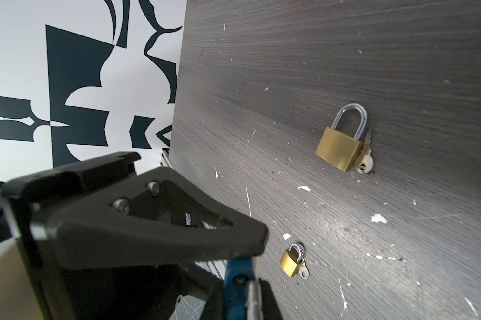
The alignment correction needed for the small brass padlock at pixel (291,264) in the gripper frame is 2.3 inches to the right and 4.1 inches down.
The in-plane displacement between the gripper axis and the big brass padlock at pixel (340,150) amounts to 3.5 inches to the right and 0.7 inches up.
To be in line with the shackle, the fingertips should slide 0.2 inches to the right.
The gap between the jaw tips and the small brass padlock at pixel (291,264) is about 6.2 inches.
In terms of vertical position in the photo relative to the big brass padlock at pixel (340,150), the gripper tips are further down.
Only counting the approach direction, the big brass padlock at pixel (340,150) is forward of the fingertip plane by 4.4 inches.
